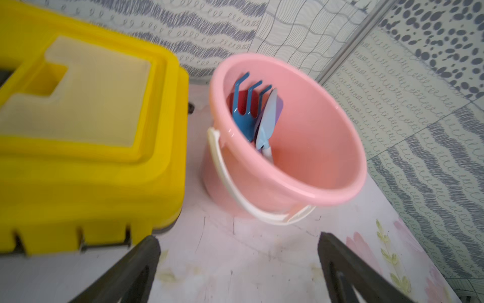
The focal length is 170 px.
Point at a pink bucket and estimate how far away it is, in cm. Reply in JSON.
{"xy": [326, 136], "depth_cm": 26.9}
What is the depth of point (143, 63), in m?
0.16
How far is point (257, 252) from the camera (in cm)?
28.2
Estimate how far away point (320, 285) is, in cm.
29.3
